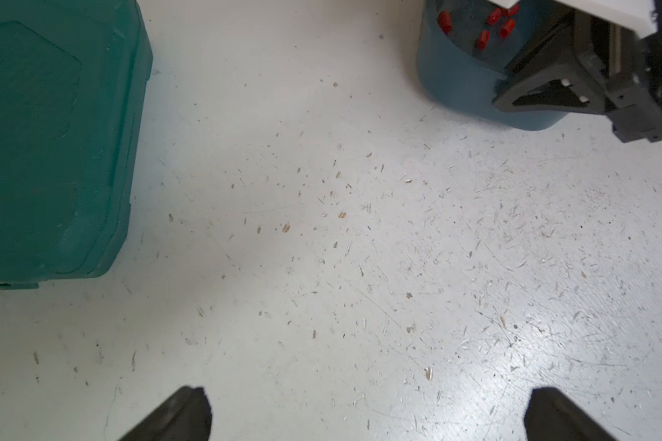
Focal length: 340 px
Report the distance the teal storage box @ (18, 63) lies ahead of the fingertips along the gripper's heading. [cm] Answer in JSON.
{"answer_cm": 15.2}
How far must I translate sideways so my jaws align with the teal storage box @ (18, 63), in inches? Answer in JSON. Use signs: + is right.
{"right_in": -8.1}
